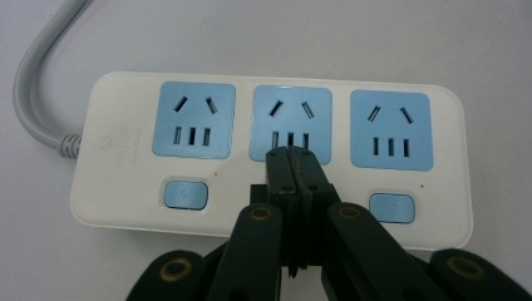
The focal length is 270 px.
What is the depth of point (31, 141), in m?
0.150
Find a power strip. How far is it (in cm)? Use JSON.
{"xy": [183, 129], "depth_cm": 11.9}
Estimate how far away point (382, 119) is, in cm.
11.6
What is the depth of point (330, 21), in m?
0.159
